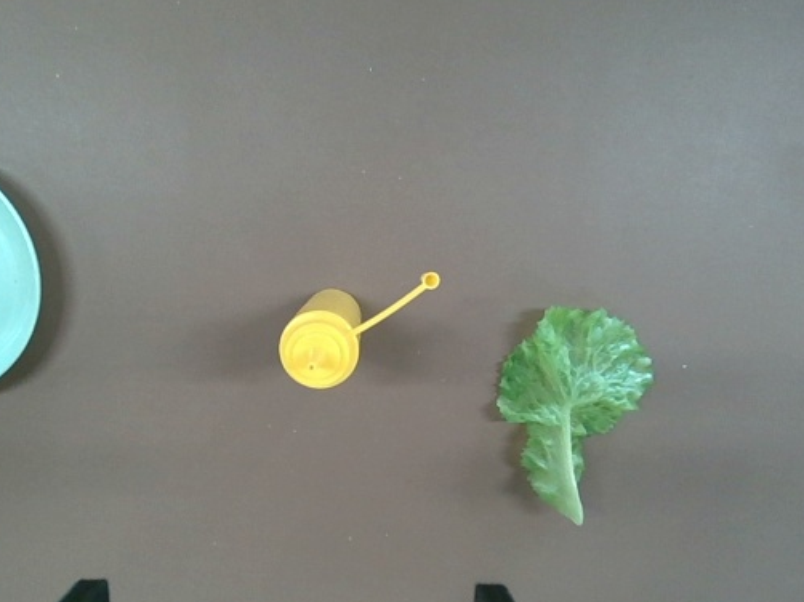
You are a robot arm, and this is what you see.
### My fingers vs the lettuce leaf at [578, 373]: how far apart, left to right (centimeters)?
20.3 cm right

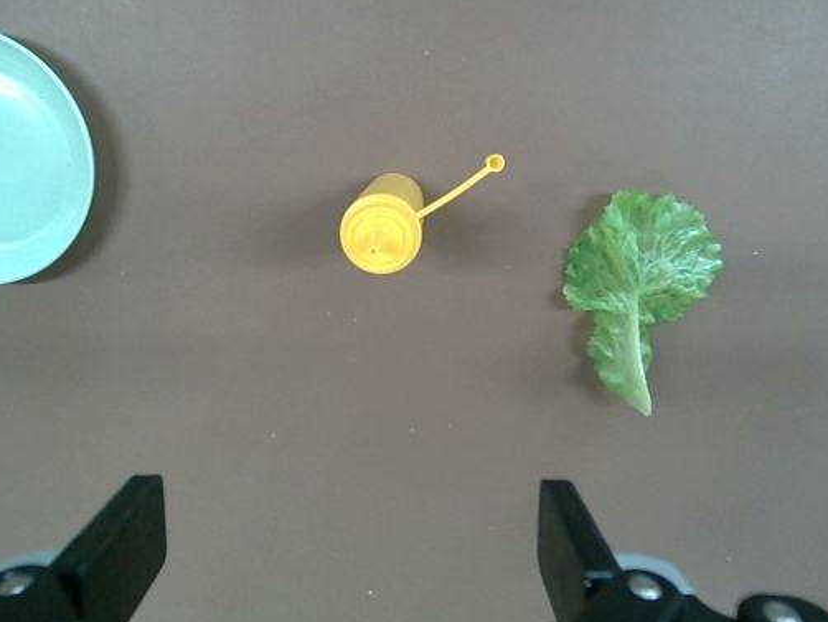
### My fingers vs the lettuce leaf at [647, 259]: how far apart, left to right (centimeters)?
20.4 cm right

